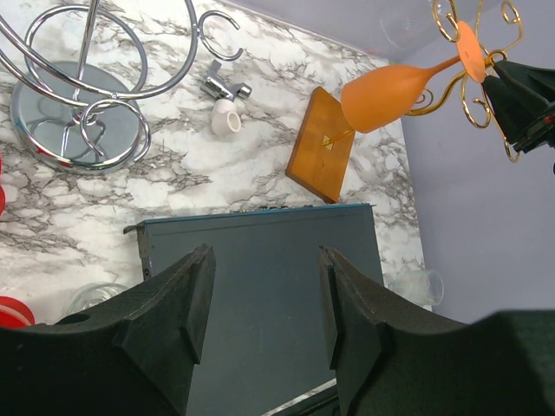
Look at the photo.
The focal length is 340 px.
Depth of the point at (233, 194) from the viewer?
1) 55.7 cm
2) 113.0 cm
1) 55.7 cm
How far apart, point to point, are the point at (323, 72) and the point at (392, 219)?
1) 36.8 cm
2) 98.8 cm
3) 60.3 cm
1) 36.8 cm
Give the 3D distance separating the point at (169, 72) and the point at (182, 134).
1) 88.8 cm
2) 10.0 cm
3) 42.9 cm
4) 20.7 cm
2) 10.0 cm
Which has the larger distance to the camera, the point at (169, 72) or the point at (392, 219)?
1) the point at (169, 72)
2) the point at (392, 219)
2) the point at (392, 219)
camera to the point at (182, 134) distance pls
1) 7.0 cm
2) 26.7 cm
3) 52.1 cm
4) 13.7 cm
3) 52.1 cm
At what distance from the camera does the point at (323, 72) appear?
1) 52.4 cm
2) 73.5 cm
2) 73.5 cm
